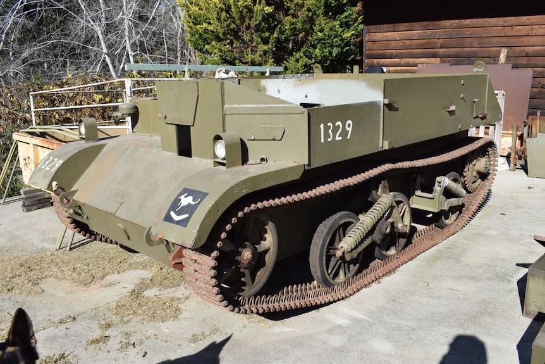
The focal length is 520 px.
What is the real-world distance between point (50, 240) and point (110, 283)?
1.81 metres

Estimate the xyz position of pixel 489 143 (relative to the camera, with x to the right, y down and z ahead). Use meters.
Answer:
(3.05, -0.54, 7.34)

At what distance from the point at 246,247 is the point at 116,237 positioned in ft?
4.67

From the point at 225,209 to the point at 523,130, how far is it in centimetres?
878

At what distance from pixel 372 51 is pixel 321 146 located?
9.90 m

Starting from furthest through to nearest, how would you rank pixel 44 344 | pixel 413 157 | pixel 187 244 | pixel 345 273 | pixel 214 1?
pixel 214 1 → pixel 413 157 → pixel 345 273 → pixel 44 344 → pixel 187 244

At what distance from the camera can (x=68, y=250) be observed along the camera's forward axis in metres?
6.11

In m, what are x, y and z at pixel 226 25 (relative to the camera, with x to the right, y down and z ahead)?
(-1.25, -4.20, 14.04)

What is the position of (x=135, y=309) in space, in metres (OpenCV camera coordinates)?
(-1.21, 1.12, 4.61)

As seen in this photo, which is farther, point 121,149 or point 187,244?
point 121,149

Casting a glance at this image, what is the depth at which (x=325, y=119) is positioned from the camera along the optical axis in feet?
13.6

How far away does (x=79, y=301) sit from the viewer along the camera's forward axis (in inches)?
189

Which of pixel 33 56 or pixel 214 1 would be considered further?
pixel 33 56

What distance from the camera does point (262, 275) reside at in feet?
13.6

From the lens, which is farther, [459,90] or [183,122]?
[459,90]

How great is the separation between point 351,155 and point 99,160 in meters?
2.47

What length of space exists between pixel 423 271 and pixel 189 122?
2.84m

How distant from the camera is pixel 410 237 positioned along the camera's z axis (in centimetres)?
611

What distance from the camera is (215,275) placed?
11.9 ft

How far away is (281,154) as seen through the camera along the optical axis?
4105 millimetres

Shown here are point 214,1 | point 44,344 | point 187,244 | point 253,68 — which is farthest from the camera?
point 214,1

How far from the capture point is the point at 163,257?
4242 millimetres

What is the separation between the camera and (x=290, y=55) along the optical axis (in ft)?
49.9
